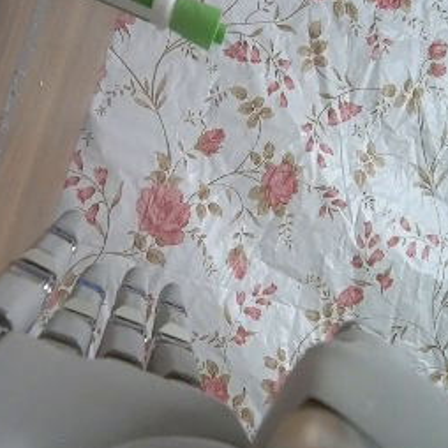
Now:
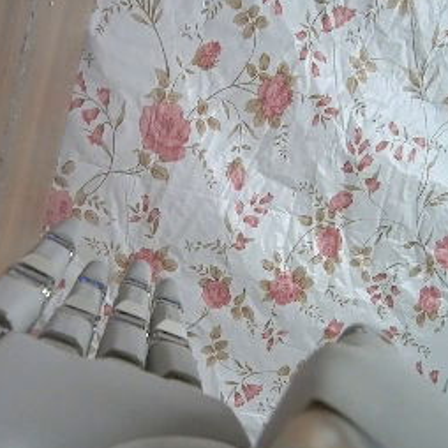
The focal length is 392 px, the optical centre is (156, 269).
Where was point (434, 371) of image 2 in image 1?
out of view
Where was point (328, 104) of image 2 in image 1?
[336, 196]
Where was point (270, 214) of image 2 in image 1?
[274, 306]
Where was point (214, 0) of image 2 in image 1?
[219, 90]
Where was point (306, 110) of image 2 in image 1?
[312, 200]
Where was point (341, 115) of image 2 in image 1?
[349, 207]
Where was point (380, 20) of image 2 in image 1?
[387, 117]
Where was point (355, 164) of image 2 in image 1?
[365, 259]
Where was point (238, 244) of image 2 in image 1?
[239, 337]
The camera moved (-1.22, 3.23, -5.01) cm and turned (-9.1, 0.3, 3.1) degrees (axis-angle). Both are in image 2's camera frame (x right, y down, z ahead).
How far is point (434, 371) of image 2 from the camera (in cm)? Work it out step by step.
Same point in image 1: out of view, so can't triangulate
Depth ~ 72.1 cm
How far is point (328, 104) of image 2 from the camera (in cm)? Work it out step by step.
Same point in image 1: (336, 196)
Lens distortion: small, but non-square pixels can throw off triangulation
Depth ~ 61.5 cm
